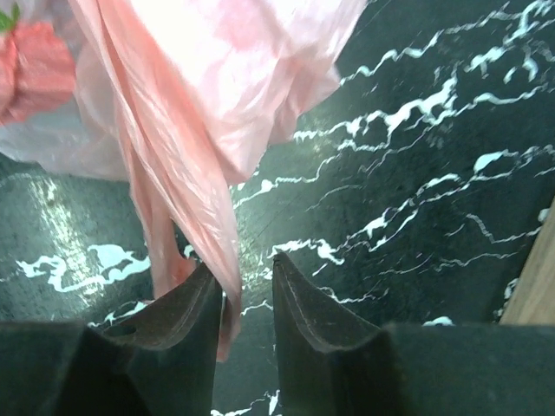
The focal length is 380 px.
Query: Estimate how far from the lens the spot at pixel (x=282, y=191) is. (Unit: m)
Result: 0.230 meters
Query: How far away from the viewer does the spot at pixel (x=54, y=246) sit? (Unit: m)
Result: 0.190 meters
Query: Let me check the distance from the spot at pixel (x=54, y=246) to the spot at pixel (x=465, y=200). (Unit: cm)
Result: 26.7 centimeters
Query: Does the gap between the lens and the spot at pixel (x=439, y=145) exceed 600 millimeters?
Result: no
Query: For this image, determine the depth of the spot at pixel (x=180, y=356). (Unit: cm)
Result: 6.4 centimeters
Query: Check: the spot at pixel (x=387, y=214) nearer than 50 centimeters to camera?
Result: yes
